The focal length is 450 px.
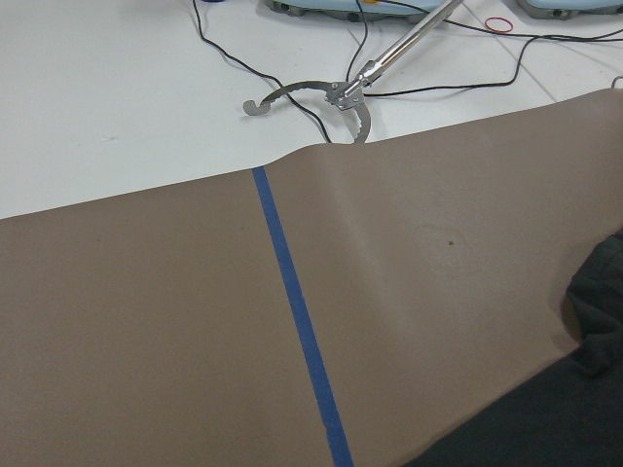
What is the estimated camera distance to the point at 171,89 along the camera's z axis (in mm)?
608

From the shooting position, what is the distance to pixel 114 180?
20.20 inches

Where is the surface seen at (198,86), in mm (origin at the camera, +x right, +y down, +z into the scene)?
(-154, -203, 611)

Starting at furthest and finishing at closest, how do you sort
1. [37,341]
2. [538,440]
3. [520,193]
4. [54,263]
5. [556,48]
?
[556,48]
[520,193]
[54,263]
[37,341]
[538,440]

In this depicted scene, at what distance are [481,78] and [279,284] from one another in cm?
46.8

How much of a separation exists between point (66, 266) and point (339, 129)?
0.35m

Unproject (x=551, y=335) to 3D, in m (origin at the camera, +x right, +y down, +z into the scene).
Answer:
(0.153, 0.064, 0.290)

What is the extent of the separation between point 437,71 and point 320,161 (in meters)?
0.34

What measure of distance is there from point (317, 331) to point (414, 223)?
0.11m

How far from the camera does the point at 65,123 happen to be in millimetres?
571

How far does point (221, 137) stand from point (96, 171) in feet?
0.49

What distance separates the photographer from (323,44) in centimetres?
66.6

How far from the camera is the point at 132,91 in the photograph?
60.6 cm

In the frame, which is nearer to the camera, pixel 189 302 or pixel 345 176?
pixel 189 302

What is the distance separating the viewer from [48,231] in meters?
0.34

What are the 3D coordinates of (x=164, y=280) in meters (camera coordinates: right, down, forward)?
(-0.103, 0.031, 0.316)

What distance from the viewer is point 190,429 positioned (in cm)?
25.8

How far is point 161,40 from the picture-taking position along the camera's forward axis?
2.216ft

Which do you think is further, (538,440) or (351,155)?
(351,155)

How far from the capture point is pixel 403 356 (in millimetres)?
282

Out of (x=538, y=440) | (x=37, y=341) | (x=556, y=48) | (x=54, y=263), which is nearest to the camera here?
(x=538, y=440)

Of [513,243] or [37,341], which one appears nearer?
[37,341]

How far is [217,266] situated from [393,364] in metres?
0.14
